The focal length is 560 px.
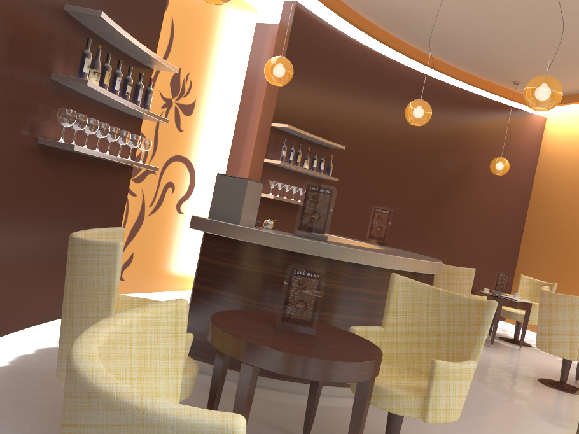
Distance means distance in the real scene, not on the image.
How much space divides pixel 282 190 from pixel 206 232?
10.8 feet

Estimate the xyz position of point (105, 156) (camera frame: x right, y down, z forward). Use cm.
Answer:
(-132, -43, 403)

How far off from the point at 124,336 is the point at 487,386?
5.02 m

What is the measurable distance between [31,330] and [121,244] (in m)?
2.44

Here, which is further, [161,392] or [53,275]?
[53,275]

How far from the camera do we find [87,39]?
3716 millimetres

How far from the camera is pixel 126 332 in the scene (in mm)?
1142

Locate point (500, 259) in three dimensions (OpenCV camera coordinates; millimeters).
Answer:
(3697, 741, 9916)

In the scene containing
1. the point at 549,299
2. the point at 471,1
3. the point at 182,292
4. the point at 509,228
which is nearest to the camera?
the point at 549,299

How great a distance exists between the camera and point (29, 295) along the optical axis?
3.89m

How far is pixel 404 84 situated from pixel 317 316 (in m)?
6.52

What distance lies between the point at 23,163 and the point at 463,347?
287 cm

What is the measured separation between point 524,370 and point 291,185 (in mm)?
3577

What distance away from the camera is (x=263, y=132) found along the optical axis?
22.7ft

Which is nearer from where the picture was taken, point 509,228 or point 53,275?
point 53,275

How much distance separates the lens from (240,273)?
4.00m

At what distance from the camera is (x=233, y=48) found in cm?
719

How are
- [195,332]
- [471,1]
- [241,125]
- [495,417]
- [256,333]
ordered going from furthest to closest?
[241,125]
[471,1]
[495,417]
[195,332]
[256,333]

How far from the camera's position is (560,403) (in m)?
5.37

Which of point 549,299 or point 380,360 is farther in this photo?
point 549,299

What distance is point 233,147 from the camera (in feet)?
26.3

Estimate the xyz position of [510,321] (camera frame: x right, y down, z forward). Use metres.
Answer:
(3.88, 1.83, 9.95)

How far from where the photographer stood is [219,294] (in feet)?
13.2
